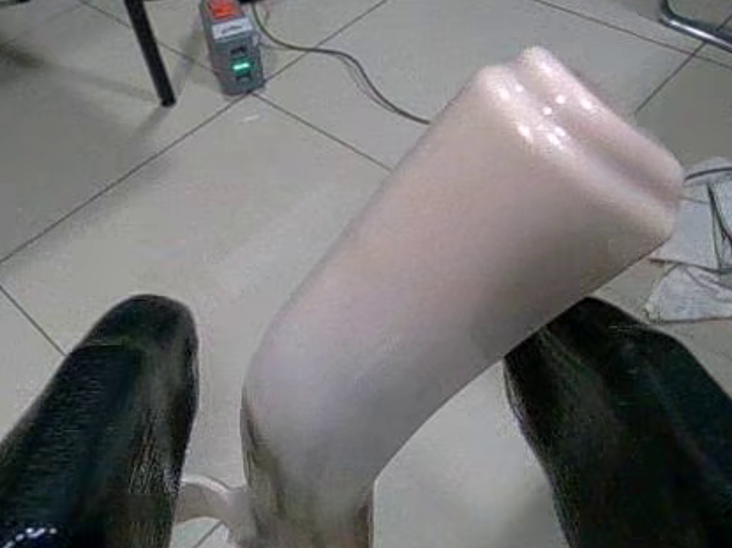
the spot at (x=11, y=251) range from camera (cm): 104
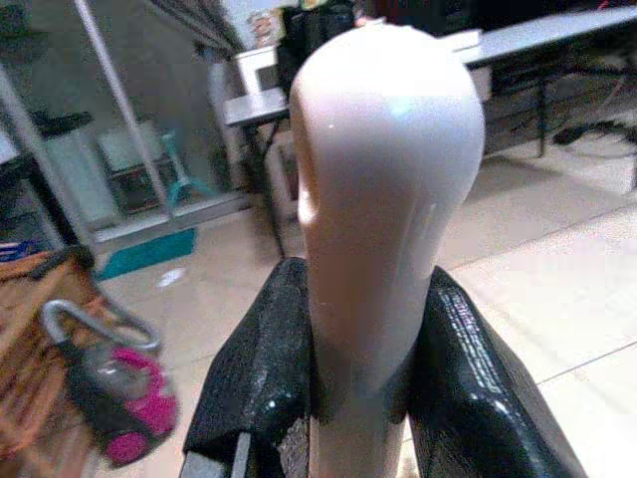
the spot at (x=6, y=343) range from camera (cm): 90
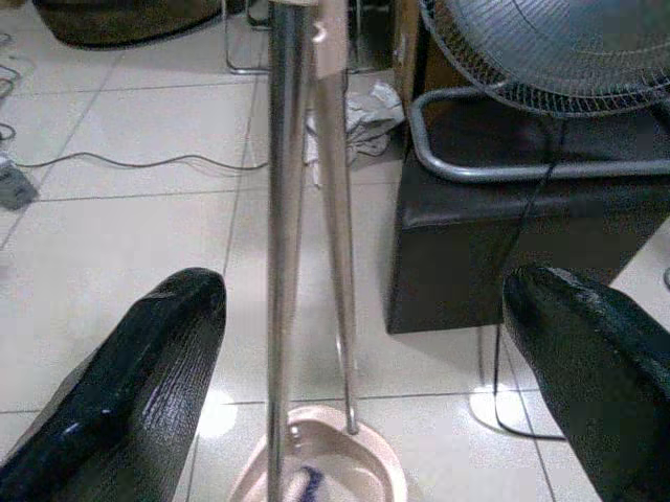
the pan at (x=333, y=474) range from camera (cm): 67
